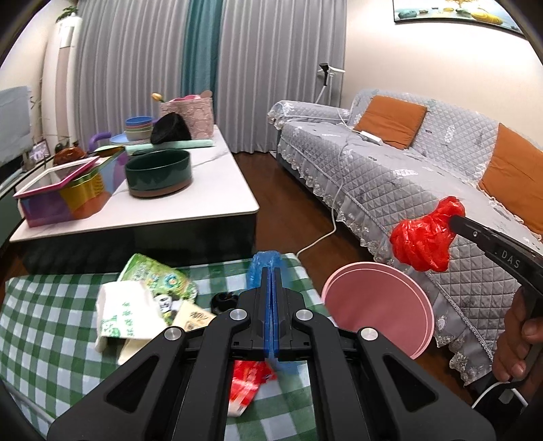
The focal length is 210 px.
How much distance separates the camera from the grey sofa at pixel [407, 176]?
Its depth is about 23.1 inches.
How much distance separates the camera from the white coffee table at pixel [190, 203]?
Its depth is about 13.1 inches.
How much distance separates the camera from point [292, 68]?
Its depth is about 69.3 inches.
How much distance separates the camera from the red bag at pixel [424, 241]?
Its depth is about 6.8 inches.
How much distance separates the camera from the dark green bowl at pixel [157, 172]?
Its depth is about 12.6 inches.
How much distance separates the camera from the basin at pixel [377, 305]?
Its depth is about 17.9 inches.
